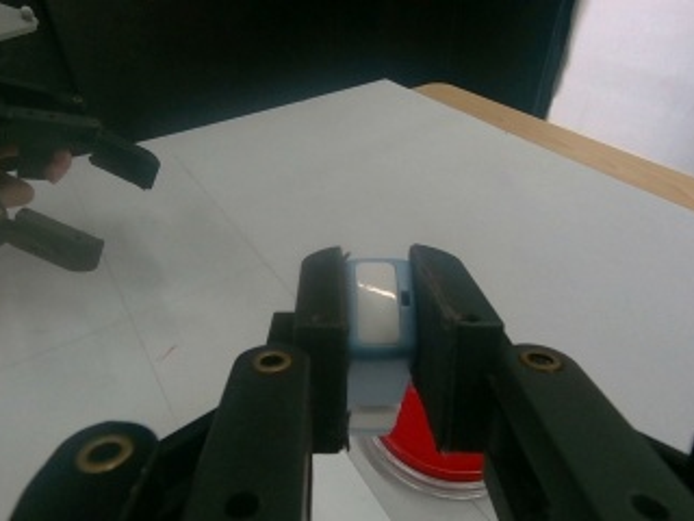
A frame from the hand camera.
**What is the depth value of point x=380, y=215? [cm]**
roughly 36.5 cm

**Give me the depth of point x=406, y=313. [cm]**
roughly 9.1 cm

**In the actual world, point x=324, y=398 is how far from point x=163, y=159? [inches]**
roughly 16.5 in

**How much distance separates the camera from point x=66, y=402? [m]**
roughly 0.237 m

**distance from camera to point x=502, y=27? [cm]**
roughly 129.9 cm

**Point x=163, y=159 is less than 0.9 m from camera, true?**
yes

